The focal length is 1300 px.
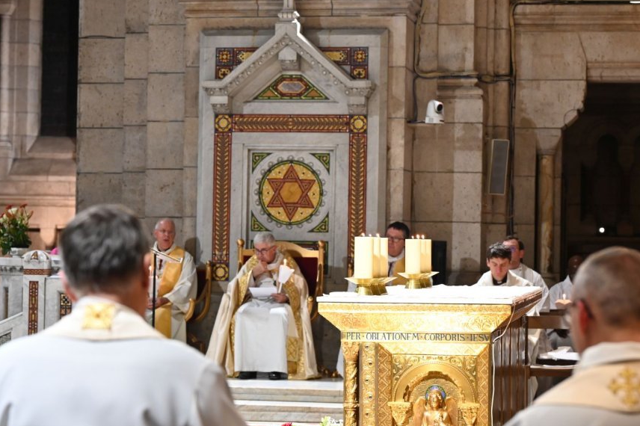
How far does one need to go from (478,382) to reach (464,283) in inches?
239

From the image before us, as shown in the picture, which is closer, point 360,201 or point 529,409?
point 529,409

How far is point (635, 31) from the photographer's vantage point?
12104 mm

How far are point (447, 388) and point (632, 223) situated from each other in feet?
32.1

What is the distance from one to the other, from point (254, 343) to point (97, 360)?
26.3ft

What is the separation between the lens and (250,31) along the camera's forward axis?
11464 millimetres

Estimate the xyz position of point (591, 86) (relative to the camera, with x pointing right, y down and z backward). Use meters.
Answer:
(2.98, -1.39, -14.26)

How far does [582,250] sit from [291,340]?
5.20 metres

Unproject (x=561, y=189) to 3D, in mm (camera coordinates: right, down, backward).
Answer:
(2483, -242, -13384)

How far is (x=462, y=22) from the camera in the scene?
11.7 metres

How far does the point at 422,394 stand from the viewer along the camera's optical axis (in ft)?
17.9

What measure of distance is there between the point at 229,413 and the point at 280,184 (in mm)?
8772

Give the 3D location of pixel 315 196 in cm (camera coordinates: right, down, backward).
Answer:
(-4, -15, -1126)

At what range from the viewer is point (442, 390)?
5.43 metres

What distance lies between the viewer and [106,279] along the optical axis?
2653 millimetres

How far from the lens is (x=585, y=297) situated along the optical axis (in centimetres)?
258

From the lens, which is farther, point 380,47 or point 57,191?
point 57,191

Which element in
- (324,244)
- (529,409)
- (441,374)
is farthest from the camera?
(324,244)

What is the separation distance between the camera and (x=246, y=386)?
10.1 m

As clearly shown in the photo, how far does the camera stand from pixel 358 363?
5.53 metres

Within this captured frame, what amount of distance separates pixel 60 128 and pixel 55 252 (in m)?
5.37

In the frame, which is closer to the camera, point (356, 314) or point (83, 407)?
point (83, 407)

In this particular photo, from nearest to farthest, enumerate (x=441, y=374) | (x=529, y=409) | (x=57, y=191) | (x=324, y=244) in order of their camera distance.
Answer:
(x=529, y=409)
(x=441, y=374)
(x=324, y=244)
(x=57, y=191)
